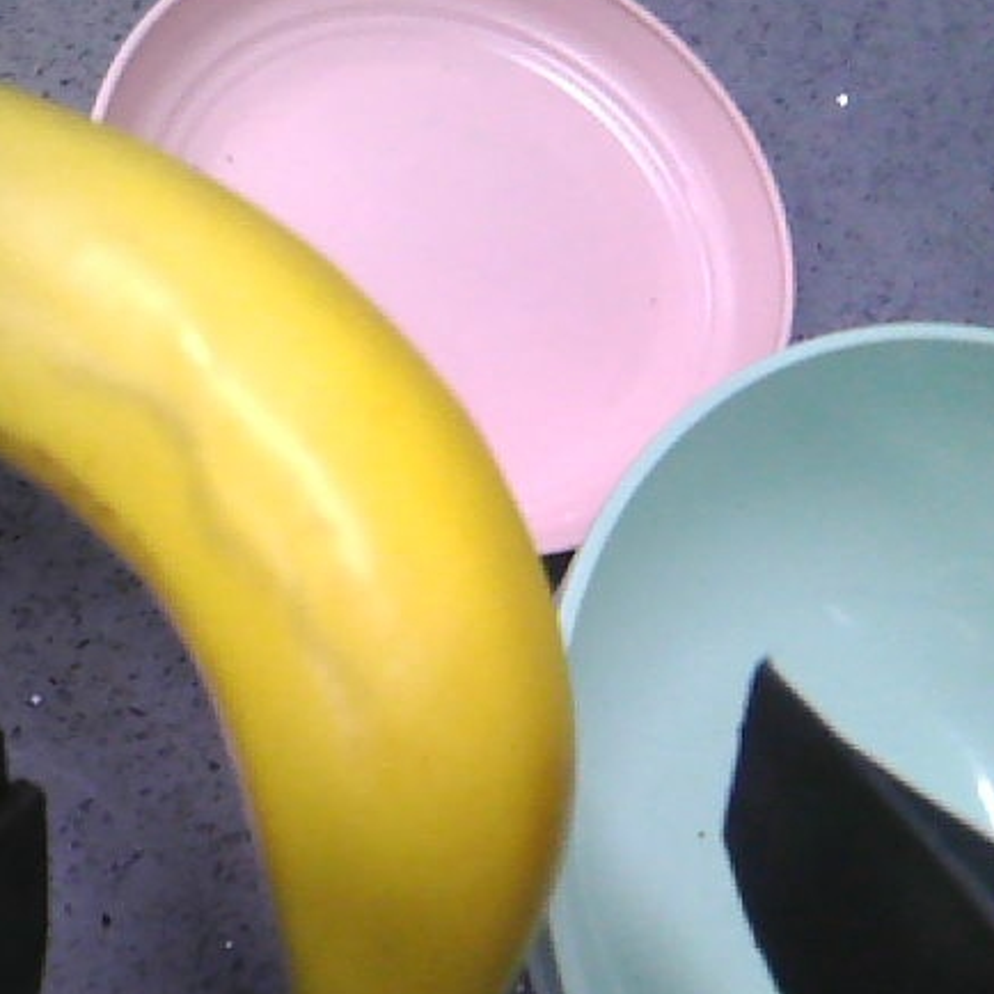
The sideways and vertical offset from the gripper's axis to the plate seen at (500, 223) is 38 mm right and 28 mm up.
The sideways and vertical offset from the gripper's axis to the banana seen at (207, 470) is 17 mm left and 36 mm up.
